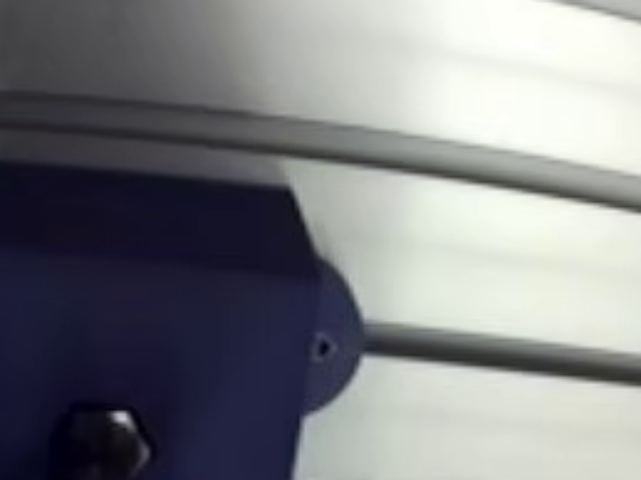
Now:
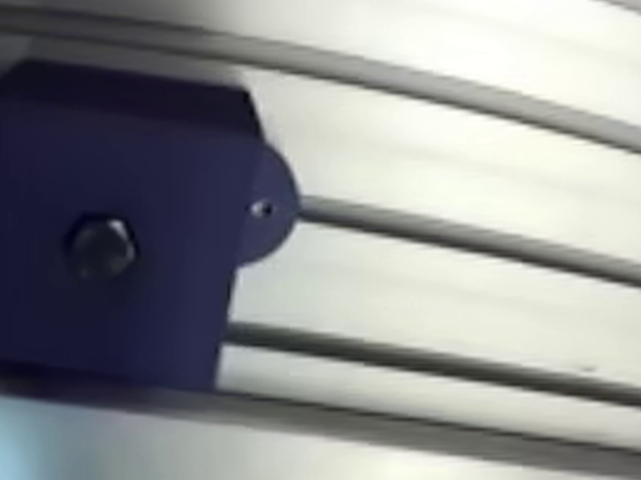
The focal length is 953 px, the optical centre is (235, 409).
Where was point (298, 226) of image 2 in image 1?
[364, 361]
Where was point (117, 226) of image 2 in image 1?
[123, 419]
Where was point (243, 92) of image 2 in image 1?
[283, 192]
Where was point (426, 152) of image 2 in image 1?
[520, 256]
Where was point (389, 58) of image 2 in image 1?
[470, 137]
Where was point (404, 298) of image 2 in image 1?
[494, 439]
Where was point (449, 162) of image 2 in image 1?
[548, 267]
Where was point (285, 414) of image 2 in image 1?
out of view
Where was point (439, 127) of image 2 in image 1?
[535, 224]
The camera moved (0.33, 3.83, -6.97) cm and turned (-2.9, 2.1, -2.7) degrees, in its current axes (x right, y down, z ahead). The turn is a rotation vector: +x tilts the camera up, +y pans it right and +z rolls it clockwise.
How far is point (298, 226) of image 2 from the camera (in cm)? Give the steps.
In image 1: (364, 361)
Lens distortion: small
Without the rotation = (364, 361) rotated by (2.9, -2.1, 2.7) degrees = (332, 318)
Disparity in y = 318 - 226 = 92 px
Pixels from centre = 318 - 409 = -91 px
Depth = (focal length * move down - pixels from centre * move ahead) / disparity = (953 * 3.83 - (-91) * (-6.97)) / 92 = (3649.99 - 634.27) / 92 = 3015.72 / 92 = 32.8 cm
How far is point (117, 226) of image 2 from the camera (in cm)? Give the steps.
In image 1: (123, 419)
Lens distortion: small
Without the rotation = (123, 419) rotated by (2.9, -2.1, 2.7) degrees = (88, 365)
Disparity in y = 365 - 226 = 139 px
Pixels from centre = 365 - 409 = -44 px
Depth = (focal length * move down - pixels from centre * move ahead) / disparity = (953 * 3.83 - (-44) * (-6.97)) / 139 = (3649.99 - 306.68) / 139 = 3343.31 / 139 = 24.1 cm
